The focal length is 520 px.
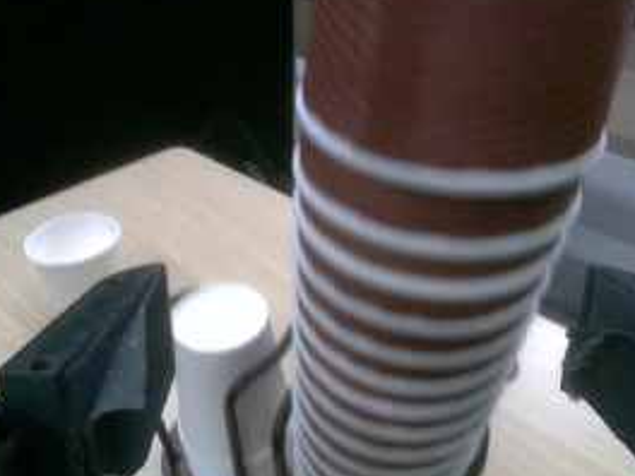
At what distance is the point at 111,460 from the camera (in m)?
0.071

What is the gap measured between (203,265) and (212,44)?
1.003 metres

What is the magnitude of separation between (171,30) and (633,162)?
74.66 inches

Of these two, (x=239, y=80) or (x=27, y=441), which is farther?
(x=239, y=80)

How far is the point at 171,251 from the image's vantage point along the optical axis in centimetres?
57.4

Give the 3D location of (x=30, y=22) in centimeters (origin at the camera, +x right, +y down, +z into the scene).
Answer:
(-54.4, -40.8, 100.2)

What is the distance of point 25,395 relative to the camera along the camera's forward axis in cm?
6.4

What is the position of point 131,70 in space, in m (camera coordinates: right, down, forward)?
(-0.426, -0.382, 1.210)

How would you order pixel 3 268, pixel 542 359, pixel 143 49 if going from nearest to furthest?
pixel 542 359, pixel 3 268, pixel 143 49

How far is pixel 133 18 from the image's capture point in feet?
3.854

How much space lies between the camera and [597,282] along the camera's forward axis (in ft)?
0.293

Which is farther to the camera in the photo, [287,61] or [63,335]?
[287,61]

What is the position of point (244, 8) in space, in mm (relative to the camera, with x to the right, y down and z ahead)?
(-199, -627, 1447)

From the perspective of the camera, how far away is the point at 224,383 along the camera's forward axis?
0.906 ft

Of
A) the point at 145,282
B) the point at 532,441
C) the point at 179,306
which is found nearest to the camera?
the point at 145,282

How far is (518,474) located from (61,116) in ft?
3.580

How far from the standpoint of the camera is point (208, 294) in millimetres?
301

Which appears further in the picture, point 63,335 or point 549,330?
point 549,330

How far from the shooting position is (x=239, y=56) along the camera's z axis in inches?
59.40

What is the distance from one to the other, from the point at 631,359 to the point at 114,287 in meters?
0.083

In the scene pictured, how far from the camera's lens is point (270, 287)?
52.5cm

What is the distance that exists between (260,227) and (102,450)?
54.8cm
